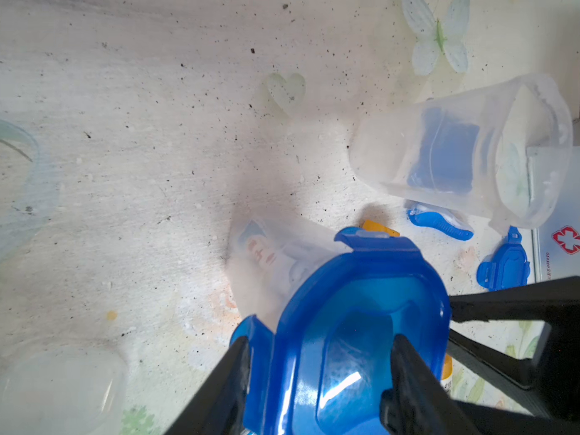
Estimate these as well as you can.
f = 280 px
Estimate the straight-line distance from the gripper tips to the blue lid near <320, 373>. Use m. Return JSON.
Answer:
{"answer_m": 0.006}
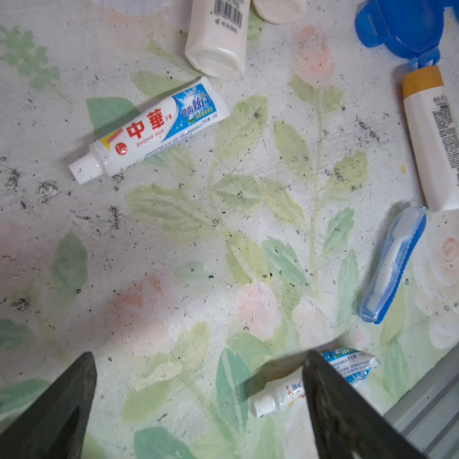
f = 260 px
Estimate the straight-line distance from the gripper tips to the white bottle near <441, 168>. Use m. Return JSON.
Answer:
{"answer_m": 0.258}
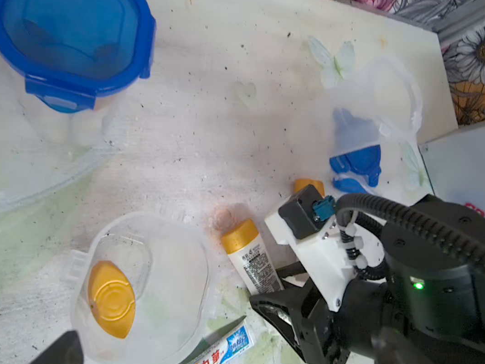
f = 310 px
Estimate the straight-line distance from the gripper tips to the blue lid near <61, 12>. Use m. Return JSON.
Answer:
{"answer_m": 0.177}
